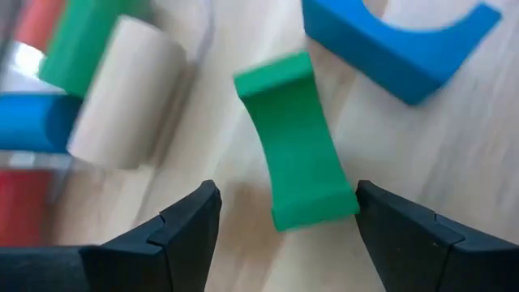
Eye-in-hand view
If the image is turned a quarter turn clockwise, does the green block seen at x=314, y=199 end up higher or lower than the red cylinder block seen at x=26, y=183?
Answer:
Lower
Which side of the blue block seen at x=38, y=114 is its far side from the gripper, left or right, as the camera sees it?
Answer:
Left
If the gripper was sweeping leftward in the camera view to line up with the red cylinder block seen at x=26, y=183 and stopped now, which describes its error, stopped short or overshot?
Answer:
Stopped short
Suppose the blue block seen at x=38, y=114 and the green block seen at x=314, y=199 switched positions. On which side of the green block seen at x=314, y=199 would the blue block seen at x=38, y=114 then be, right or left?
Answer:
Right
